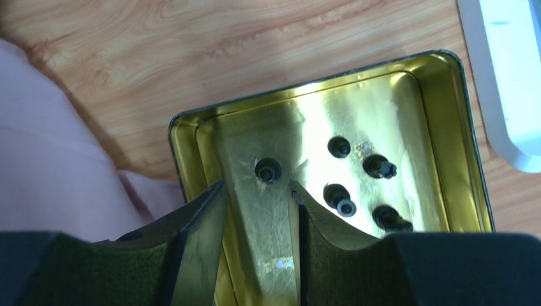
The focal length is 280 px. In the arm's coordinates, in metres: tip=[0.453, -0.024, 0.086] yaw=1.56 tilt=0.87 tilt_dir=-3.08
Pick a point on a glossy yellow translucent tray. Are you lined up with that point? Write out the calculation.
Glossy yellow translucent tray: at (391, 105)
Going straight down, the gripper lands at: (265, 178)
Error right in the picture ≈ 0.090 m
Error up in the picture ≈ 0.053 m
Picture right, in the arm's axes = (cos(yaw), sin(yaw)) = (cos(1.56), sin(1.56)) = (0.011, 1.000)
Picture up, in the arm's axes = (-sin(yaw), cos(yaw)) = (-1.000, 0.011)
Move = error right × picture right + error up × picture up = 0.090 × (0.011, 1.000) + 0.053 × (-1.000, 0.011) = (-0.052, 0.091) m
Goal = tip + move = (0.453, -0.024) + (-0.052, 0.091) = (0.401, 0.067) m
Distance to move = √((-0.052)² + 0.091²) = 0.105 m
Lined up (within 0.02 m)? 0.105 ≥ 0.02, so no
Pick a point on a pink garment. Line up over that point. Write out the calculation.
Pink garment: at (66, 194)
Going straight down, the gripper lands at: (265, 178)
Error right in the picture ≈ -0.132 m
Error up in the picture ≈ -0.009 m
Picture right, in the arm's axes = (cos(yaw), sin(yaw)) = (cos(1.56), sin(1.56)) = (0.011, 1.000)
Picture up, in the arm's axes = (-sin(yaw), cos(yaw)) = (-1.000, 0.011)
Move = error right × picture right + error up × picture up = -0.132 × (0.011, 1.000) + (-0.009) × (-1.000, 0.011) = (0.008, -0.132) m
Goal = tip + move = (0.453, -0.024) + (0.008, -0.132) = (0.461, -0.156) m
Distance to move = √(0.008² + (-0.132)²) = 0.132 m
Lined up before the move (within 0.02 m)? 0.132 ≥ 0.02, so no
